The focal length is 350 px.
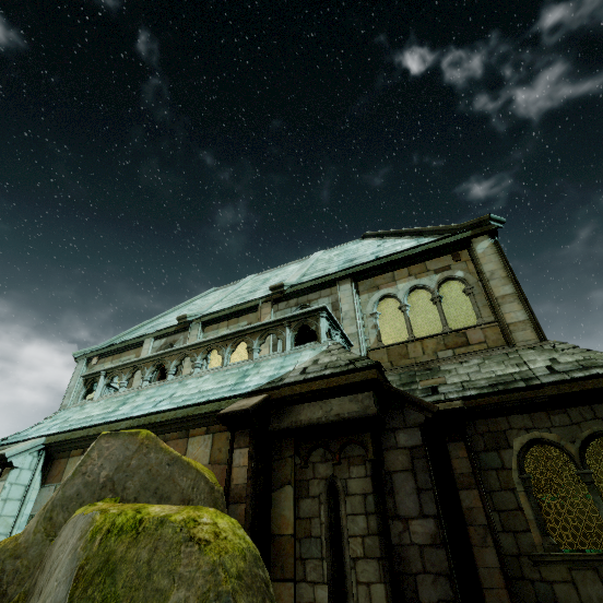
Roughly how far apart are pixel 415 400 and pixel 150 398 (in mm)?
6830

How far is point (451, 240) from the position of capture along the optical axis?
11096mm

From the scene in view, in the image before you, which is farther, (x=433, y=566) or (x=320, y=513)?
(x=320, y=513)

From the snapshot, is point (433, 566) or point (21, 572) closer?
point (21, 572)

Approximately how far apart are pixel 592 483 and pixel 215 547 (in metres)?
6.70

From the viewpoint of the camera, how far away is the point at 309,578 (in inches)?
205

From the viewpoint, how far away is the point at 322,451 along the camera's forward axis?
6209 millimetres

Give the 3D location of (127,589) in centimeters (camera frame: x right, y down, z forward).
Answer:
(-140, 232, 271)

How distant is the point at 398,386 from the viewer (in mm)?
8894

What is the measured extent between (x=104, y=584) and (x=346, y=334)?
8160 millimetres

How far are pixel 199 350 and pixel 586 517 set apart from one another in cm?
1286

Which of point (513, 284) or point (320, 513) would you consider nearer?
point (320, 513)

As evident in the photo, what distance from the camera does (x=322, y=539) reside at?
5.43m

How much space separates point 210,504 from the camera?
492 cm

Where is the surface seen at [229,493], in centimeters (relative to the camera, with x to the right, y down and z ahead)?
(-120, 323, 574)

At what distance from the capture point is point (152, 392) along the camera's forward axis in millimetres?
9585

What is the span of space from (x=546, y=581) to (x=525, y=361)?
13.5 ft

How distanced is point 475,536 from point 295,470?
3.37m

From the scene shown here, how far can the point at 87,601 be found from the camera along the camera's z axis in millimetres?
2603

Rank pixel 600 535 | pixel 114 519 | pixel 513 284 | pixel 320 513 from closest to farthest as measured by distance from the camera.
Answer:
pixel 114 519, pixel 320 513, pixel 513 284, pixel 600 535

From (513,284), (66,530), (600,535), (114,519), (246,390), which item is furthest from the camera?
(600,535)

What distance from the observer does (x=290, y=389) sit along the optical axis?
6.73 m

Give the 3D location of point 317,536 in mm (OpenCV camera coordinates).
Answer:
(247, 3767, 5481)
